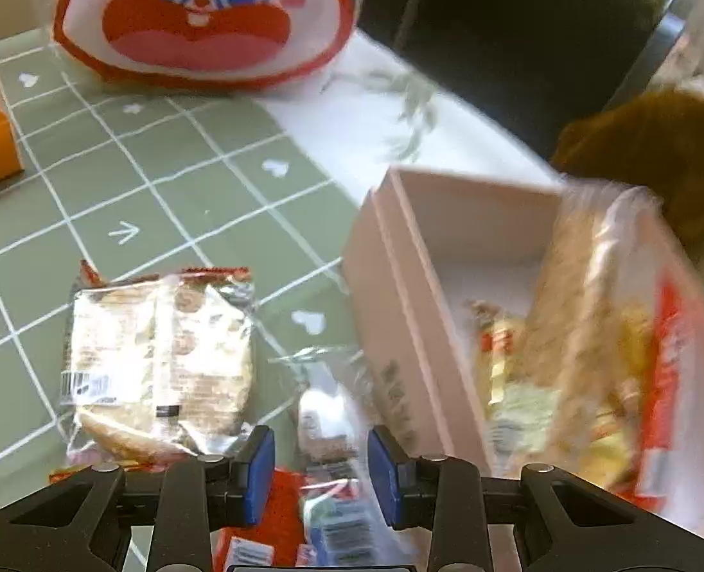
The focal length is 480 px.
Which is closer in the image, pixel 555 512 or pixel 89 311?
pixel 555 512

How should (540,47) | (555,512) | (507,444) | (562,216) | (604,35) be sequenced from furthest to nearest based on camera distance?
(540,47) > (604,35) > (562,216) > (507,444) > (555,512)

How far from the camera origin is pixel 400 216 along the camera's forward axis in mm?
191

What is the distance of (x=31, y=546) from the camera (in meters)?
0.054

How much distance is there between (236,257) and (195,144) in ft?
0.292

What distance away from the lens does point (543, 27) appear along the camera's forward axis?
5.163 ft

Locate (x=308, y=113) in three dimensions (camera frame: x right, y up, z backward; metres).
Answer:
(-0.029, 0.121, -0.320)

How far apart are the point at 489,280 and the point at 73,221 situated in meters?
0.227

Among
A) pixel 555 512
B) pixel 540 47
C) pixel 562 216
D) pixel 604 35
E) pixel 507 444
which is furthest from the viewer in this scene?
pixel 540 47

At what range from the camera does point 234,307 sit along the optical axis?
0.201 metres

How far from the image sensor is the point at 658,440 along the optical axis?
0.625ft

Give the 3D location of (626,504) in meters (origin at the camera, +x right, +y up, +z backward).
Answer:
(0.053, -0.040, -0.073)

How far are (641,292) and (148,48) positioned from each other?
1.165ft

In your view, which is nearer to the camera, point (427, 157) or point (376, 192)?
point (376, 192)

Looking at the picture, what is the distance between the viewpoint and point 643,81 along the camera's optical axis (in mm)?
1517

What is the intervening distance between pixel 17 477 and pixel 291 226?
7.18 inches

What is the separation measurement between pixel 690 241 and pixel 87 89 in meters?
0.663

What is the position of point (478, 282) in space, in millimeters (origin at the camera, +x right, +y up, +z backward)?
(70, 2, -262)

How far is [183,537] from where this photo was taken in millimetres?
65

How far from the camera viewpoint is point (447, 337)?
159 millimetres

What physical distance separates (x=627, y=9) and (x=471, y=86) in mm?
822

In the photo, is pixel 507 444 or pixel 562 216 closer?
pixel 507 444

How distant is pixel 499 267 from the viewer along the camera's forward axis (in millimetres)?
267
